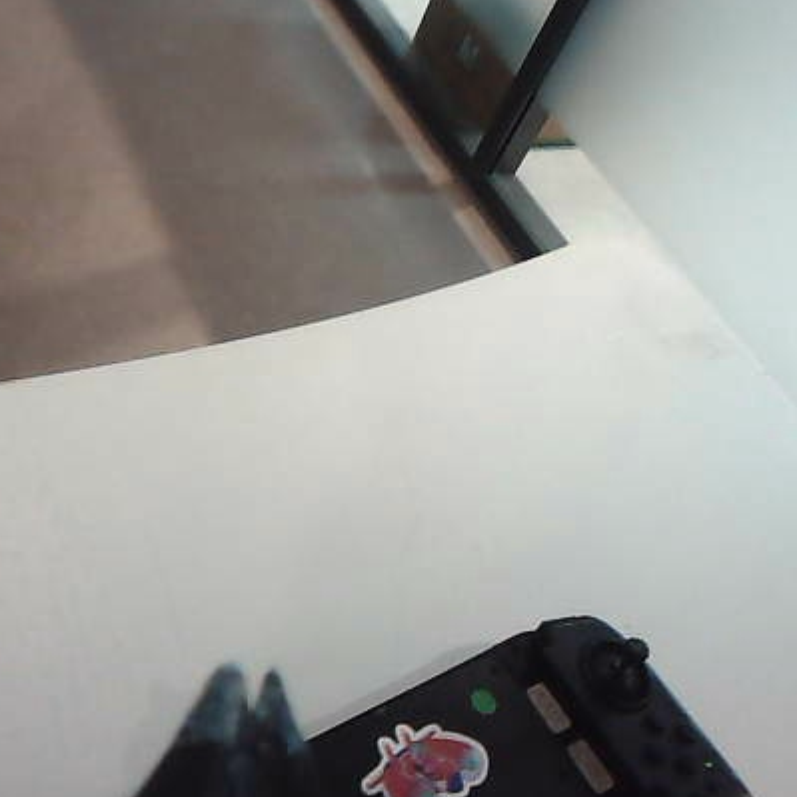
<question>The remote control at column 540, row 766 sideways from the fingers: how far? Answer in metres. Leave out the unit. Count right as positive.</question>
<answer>+0.087</answer>
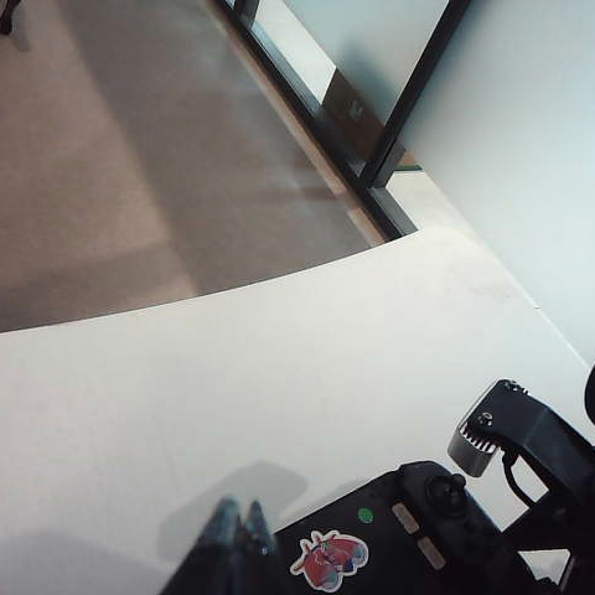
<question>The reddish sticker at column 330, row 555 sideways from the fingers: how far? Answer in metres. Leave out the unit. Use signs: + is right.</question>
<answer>+0.029</answer>
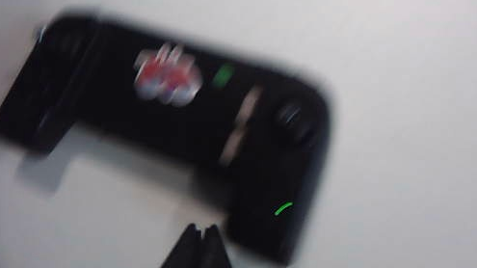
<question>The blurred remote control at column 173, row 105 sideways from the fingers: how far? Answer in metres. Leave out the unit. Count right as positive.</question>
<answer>-0.040</answer>
